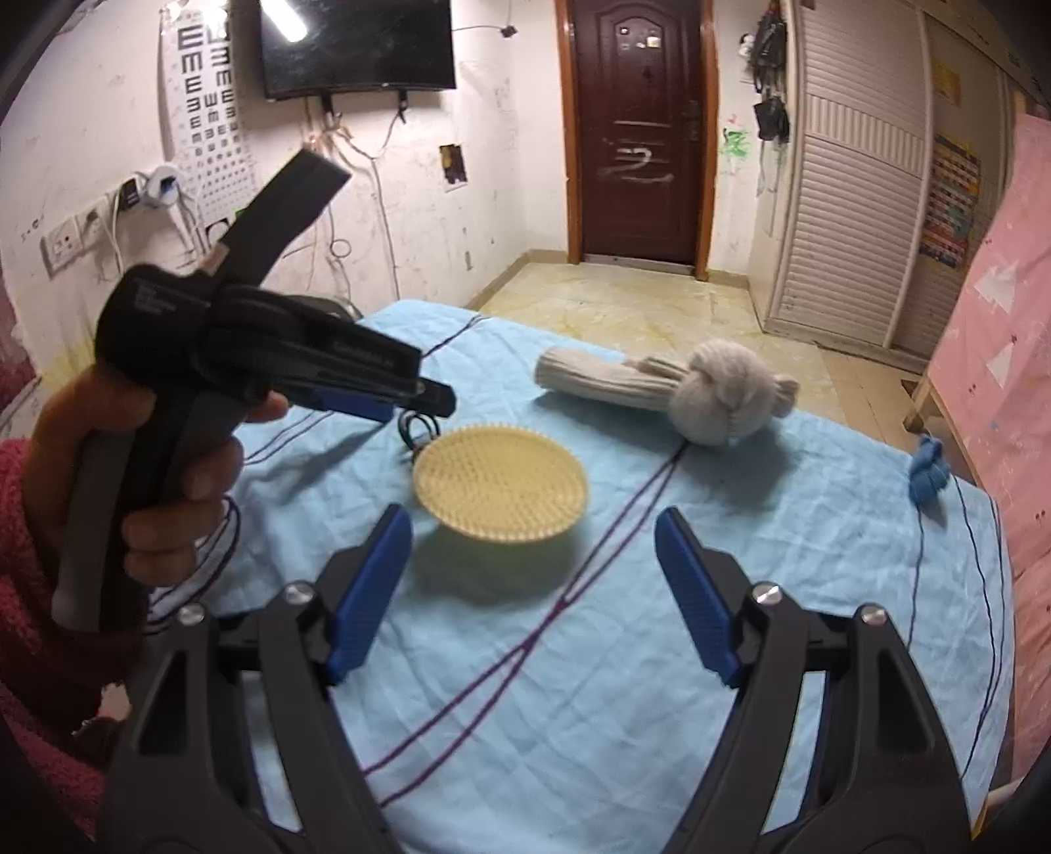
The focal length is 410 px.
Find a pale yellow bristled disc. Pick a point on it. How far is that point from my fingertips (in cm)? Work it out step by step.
Where the fingertips would meet: at (535, 526), depth: about 12.9 cm
Pale yellow bristled disc: at (498, 485), depth: about 17.5 cm
Forward = object depth - fingertip depth = 17.5 - 12.9 = 4.6 cm
Right of the fingertips: about -1.6 cm
Down from the fingertips: about -0.6 cm
Distance = sqrt(forward^2 + right^2 + down^2) = sqrt(4.6^2 + (-1.6)^2 + (-0.6)^2) = 4.9 cm
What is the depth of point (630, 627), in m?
0.144
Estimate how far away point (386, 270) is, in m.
1.317
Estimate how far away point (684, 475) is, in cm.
20.2
